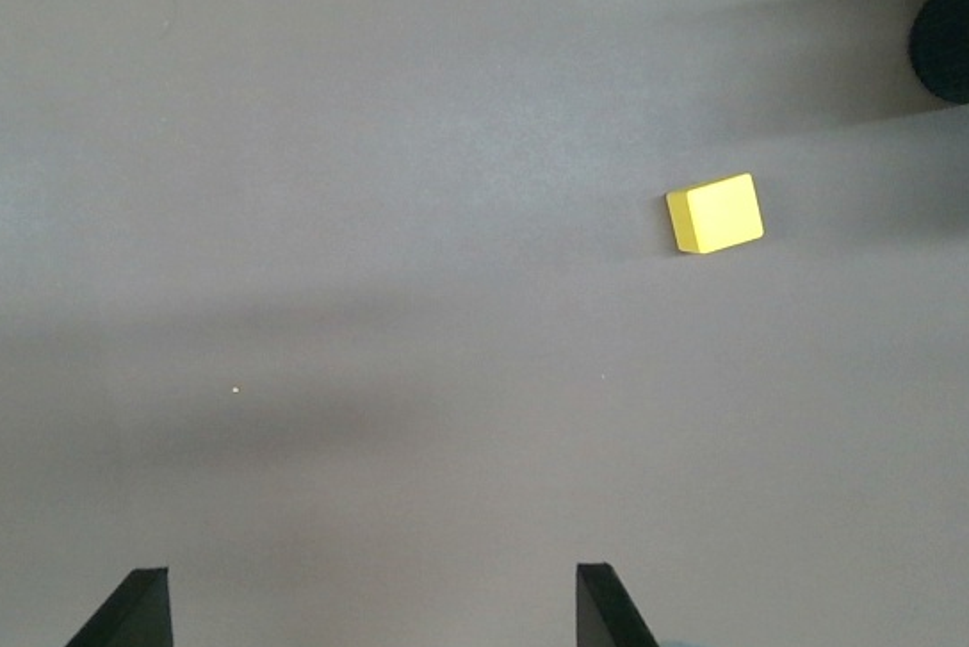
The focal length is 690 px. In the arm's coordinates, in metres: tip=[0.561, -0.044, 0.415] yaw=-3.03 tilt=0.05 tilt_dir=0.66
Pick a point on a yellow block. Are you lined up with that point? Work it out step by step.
Yellow block: at (718, 212)
Going straight down, the gripper lands at: (423, 327)
Error right in the picture ≈ 0.223 m
Error up in the picture ≈ 0.091 m
Picture right, in the arm's axes = (cos(yaw), sin(yaw)) = (cos(-3.03), sin(-3.03)) = (-0.994, -0.111)
Picture up, in the arm's axes = (-sin(yaw), cos(yaw)) = (0.111, -0.994)
Move = error right × picture right + error up × picture up = 0.223 × (-0.994, -0.111) + 0.091 × (0.111, -0.994) = (-0.212, -0.115) m
Goal = tip + move = (0.561, -0.044) + (-0.212, -0.115) = (0.349, -0.159) m
Length of the move = √((-0.212)² + (-0.115)²) = 0.241 m
Lined up (within 0.02 m)? 0.241 ≥ 0.02, so no
